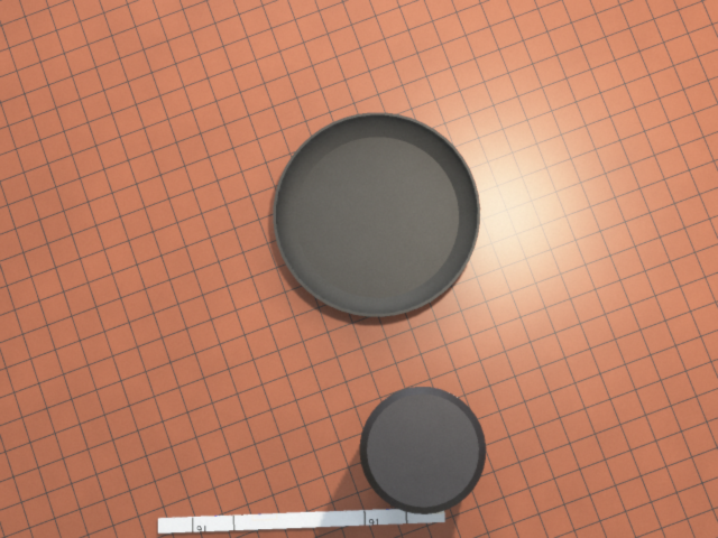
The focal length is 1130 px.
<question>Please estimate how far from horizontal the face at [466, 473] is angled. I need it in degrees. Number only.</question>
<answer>1</answer>
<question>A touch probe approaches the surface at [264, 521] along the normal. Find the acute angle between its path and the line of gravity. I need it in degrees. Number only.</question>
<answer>0</answer>
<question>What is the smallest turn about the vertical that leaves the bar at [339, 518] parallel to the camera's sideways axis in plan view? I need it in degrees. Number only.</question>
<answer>2</answer>
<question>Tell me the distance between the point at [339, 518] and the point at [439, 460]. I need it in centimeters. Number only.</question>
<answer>13.7</answer>
